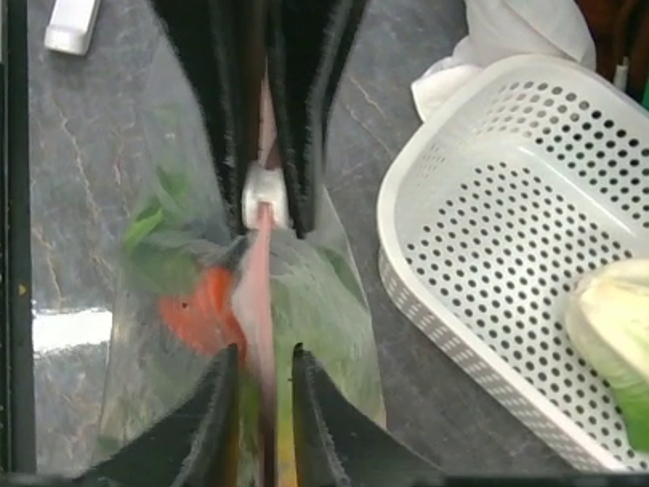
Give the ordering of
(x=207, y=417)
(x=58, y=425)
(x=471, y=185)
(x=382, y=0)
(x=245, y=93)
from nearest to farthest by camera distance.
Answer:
(x=207, y=417)
(x=245, y=93)
(x=58, y=425)
(x=471, y=185)
(x=382, y=0)

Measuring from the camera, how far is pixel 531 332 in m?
0.489

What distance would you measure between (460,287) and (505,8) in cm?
19.9

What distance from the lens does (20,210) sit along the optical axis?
44.3 centimetres

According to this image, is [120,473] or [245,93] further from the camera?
[245,93]

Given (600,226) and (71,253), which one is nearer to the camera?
(71,253)

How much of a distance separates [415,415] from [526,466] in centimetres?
8.8

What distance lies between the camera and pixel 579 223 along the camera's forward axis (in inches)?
21.12

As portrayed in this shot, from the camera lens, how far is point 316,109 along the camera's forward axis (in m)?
0.127

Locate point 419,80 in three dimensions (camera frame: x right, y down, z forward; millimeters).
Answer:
(80, -139, 555)

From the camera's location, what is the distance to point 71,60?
0.498 m

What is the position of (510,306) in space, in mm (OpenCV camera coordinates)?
(142, 49, 493)

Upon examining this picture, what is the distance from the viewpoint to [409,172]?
428 millimetres

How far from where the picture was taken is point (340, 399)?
11.2cm

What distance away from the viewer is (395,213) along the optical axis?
0.408m

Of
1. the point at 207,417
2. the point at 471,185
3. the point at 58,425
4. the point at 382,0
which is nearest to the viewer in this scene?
the point at 207,417

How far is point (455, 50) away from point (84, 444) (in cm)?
43.5

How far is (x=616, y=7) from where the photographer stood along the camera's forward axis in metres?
0.559

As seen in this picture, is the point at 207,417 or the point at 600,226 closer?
the point at 207,417

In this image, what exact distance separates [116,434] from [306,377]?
0.317m

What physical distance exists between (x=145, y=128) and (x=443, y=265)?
25.5cm

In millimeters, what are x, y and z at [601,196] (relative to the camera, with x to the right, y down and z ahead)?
(228, -38, 539)
